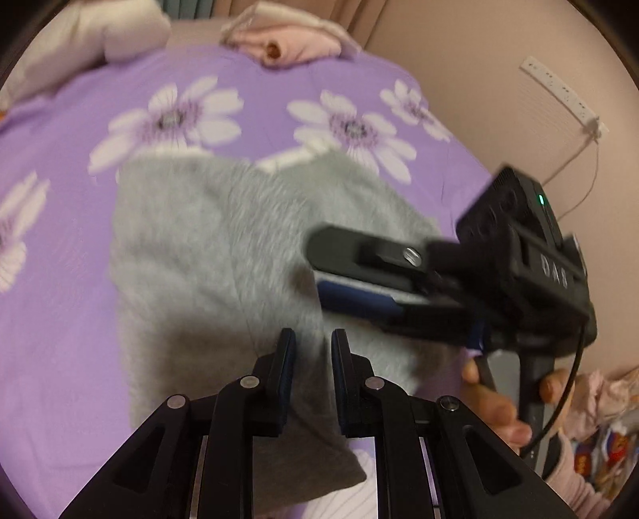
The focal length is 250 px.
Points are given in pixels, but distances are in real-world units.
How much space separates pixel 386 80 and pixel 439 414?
72.3 cm

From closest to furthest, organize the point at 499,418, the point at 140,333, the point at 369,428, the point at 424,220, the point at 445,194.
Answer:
the point at 369,428, the point at 499,418, the point at 140,333, the point at 424,220, the point at 445,194

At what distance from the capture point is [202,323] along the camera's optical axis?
0.432 feet

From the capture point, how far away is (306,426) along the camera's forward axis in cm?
12.6

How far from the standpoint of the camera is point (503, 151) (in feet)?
2.175

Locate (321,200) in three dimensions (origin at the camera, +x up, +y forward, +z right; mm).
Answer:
(68, 219, 3)

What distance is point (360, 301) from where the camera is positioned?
0.495 ft

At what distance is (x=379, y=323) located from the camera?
15.5cm

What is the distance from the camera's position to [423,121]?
1.631 ft

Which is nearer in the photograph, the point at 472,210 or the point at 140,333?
the point at 140,333

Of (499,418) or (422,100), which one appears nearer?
(499,418)

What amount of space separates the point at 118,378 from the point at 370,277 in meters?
0.170

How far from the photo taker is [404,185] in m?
0.309

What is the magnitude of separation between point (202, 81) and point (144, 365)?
0.451 metres

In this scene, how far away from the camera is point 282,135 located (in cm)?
28.9

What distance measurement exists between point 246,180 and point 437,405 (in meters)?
0.174

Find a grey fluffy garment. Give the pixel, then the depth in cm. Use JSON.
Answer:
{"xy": [224, 256], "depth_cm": 14.3}

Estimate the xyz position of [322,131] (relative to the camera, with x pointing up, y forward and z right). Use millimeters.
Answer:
(209, 320, 6)
